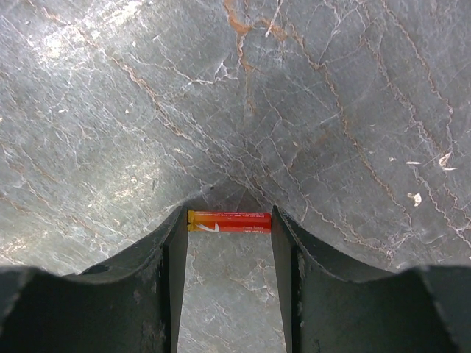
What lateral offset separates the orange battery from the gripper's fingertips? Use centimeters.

Right: 0.3 centimetres.

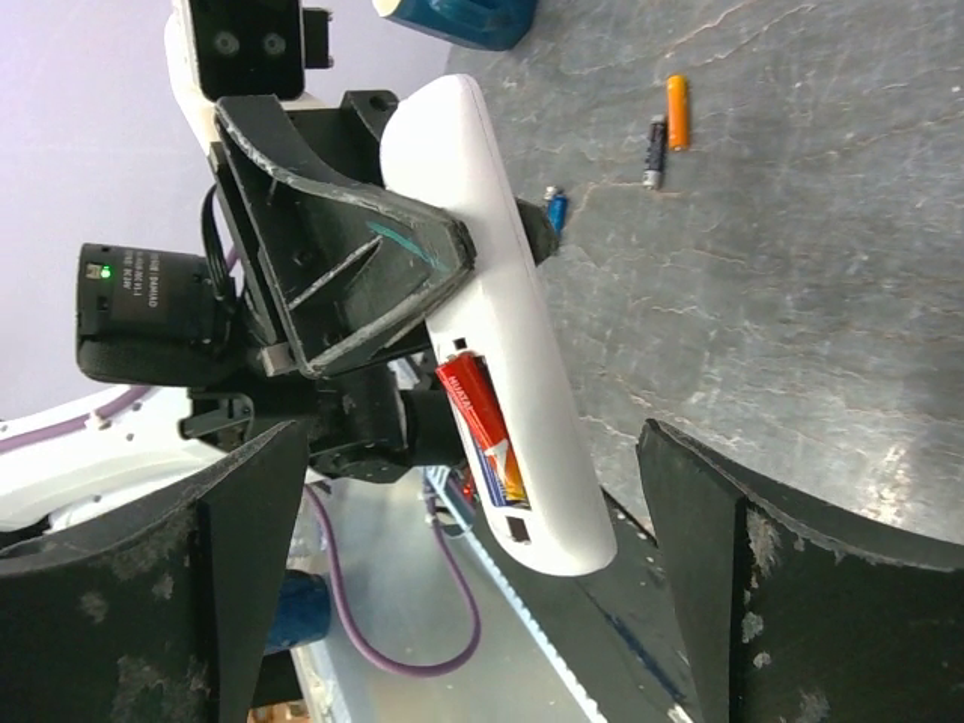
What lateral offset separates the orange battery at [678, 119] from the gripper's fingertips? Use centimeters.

Right: 12.0 centimetres.

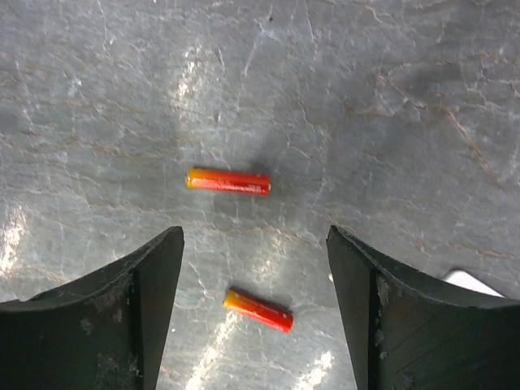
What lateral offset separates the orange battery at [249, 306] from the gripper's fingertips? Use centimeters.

Left: 0.3 centimetres.

